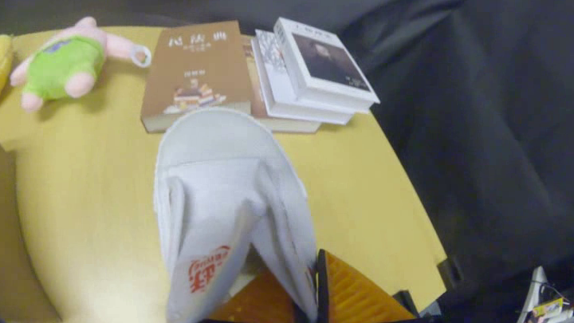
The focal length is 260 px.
Q1. Do you think the yellow table at (x=95, y=193) or the spot at pixel (x=410, y=190) is closer to the camera?
A1. the yellow table at (x=95, y=193)

Q2. I want to know how far the brown book at (x=197, y=72) is from the yellow table at (x=95, y=193).
A2. 10.7 inches

Q3. Say the depth of the brown book at (x=197, y=72).
A3. 15.6 inches

Q4. Given the spot at pixel (x=287, y=117) and the spot at pixel (x=127, y=242), return the one closer to the camera.
A4. the spot at pixel (x=127, y=242)

Q5. Straight-line distance, the spot at pixel (x=287, y=117) to the spot at pixel (x=469, y=144)?
A5. 24.5 inches

